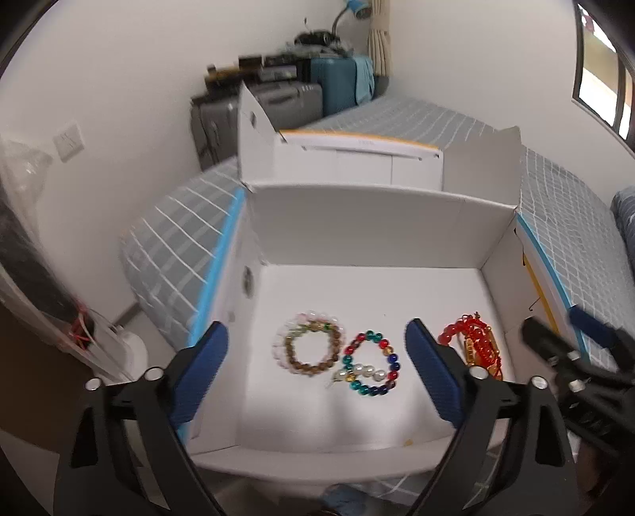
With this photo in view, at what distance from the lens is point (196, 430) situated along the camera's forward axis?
0.353 ft

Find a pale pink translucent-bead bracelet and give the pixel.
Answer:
[284, 337]

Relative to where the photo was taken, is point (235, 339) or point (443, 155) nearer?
point (235, 339)

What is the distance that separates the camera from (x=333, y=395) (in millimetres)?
210

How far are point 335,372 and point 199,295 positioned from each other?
190mm

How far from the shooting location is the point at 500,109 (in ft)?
2.400

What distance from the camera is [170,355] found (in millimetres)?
744

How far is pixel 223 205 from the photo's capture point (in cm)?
38.9

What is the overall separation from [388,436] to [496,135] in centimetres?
41.5

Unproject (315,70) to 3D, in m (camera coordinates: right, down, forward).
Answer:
(-0.003, -0.751, 0.748)

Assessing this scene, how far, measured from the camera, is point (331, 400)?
8.14 inches

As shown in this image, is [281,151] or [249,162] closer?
[249,162]

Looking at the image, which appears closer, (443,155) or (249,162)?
(249,162)

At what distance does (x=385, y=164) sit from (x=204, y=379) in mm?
457

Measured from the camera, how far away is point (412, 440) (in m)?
0.176

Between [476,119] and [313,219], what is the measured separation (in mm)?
1179

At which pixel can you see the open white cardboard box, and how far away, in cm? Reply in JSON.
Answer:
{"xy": [357, 222], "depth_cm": 26.0}

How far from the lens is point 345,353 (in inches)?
9.27

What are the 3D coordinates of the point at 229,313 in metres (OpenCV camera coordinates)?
(-0.069, 0.042, 0.184)

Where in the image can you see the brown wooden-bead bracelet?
[312,345]

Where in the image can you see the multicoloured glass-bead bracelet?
[371, 365]
